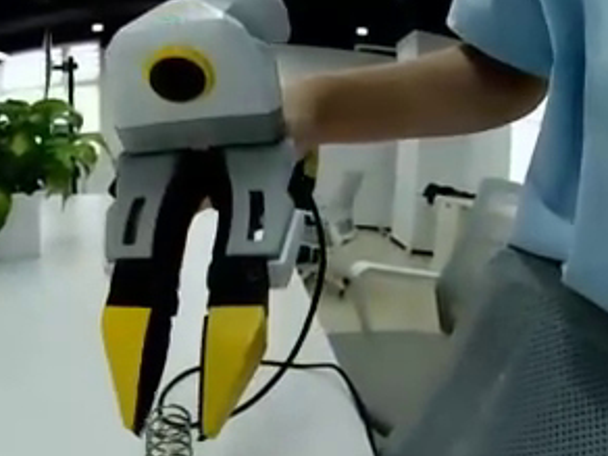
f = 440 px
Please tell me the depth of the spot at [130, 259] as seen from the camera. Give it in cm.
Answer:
About 16.8 cm.
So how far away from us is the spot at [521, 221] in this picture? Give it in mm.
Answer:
263 mm, roughly.
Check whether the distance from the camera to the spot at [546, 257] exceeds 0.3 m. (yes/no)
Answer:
no
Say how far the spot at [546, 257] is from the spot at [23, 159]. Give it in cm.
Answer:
That's roughly 71.7 cm.
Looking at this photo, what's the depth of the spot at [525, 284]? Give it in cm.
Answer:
24.3 cm or so.
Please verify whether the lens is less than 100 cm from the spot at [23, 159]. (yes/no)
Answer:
yes
